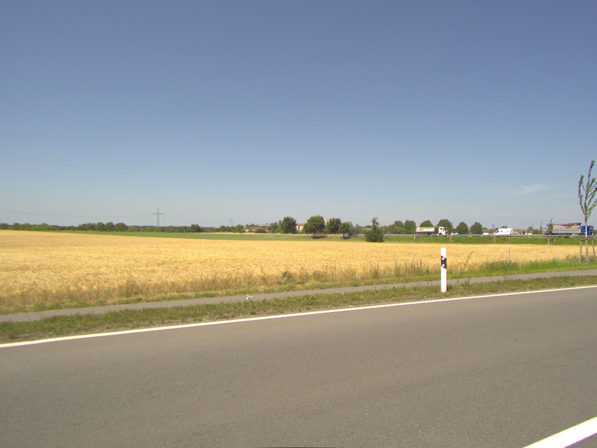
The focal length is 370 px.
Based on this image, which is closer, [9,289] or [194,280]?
[9,289]

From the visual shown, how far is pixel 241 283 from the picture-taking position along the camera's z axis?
1387cm

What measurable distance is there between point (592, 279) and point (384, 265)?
7893mm

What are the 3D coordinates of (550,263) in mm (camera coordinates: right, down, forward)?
(14482, 2168, 20972)

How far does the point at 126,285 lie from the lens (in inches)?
487

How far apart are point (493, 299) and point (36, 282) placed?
13.0m

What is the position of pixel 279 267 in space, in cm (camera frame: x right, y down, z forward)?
(-78, 170, 1508)

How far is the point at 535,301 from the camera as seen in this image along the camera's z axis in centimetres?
745

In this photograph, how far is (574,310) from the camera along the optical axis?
6697mm

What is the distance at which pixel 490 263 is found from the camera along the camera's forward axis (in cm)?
1934

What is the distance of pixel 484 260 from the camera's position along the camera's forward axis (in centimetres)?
1939

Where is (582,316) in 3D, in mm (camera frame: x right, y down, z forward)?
(4792, 1506, 6158)

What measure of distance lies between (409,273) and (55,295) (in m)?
13.8

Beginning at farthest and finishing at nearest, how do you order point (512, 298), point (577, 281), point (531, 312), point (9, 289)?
point (9, 289) → point (577, 281) → point (512, 298) → point (531, 312)

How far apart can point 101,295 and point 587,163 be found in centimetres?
2869

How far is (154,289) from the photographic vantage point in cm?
1270

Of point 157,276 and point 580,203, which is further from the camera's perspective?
point 580,203

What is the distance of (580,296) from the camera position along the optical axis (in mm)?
7870

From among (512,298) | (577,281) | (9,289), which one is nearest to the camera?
(512,298)

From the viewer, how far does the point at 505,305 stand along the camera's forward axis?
6.93m

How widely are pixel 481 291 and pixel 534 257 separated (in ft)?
55.3

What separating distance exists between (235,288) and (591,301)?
978cm

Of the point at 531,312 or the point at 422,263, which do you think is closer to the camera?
the point at 531,312
